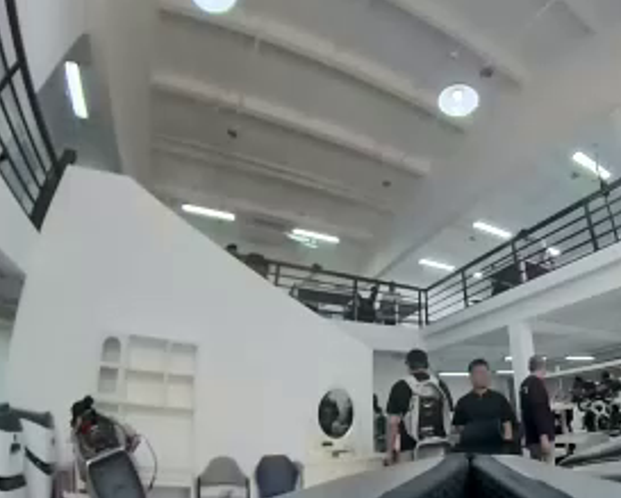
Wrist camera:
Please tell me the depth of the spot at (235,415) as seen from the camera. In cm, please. Approximately 333.0 centimeters.
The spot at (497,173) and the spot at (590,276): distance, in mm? Around 2064 millimeters.
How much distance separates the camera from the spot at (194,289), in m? Its depth is about 3.718 meters.
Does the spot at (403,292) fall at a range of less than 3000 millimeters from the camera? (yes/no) No.
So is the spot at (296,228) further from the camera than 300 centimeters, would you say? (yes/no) Yes.
